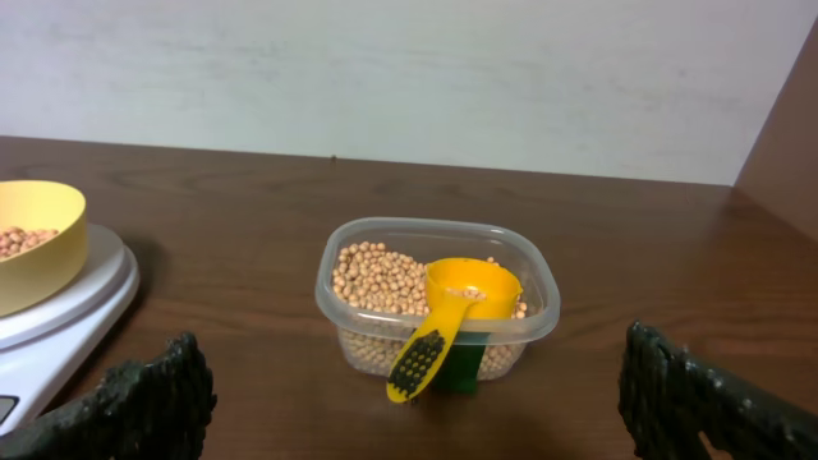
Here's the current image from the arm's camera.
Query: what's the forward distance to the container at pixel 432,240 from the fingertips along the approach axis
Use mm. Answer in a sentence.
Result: The remaining forward travel before the fingers are even with the container at pixel 432,240 is 224 mm.
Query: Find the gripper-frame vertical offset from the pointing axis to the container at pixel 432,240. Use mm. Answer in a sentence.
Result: The TCP, moving up or down in the end effector's frame to center on the container at pixel 432,240, needs to go 75 mm down.
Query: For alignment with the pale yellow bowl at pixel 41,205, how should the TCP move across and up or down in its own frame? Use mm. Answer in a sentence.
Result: Aligning the claw with the pale yellow bowl at pixel 41,205 in the end effector's frame takes 274 mm left and 41 mm down.
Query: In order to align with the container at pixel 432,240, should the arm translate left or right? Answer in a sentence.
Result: The lateral correction needed for the container at pixel 432,240 is to the right.
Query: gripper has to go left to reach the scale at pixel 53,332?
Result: yes
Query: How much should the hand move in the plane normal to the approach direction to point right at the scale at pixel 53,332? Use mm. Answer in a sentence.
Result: The in-plane displacement from the gripper axis to the scale at pixel 53,332 amounts to 229 mm left and 101 mm down.
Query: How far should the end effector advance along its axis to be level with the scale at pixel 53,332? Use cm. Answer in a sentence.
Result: The approach-axis offset between the TCP and the scale at pixel 53,332 is 14.0 cm.
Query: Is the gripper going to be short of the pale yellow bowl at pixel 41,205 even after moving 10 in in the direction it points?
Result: no
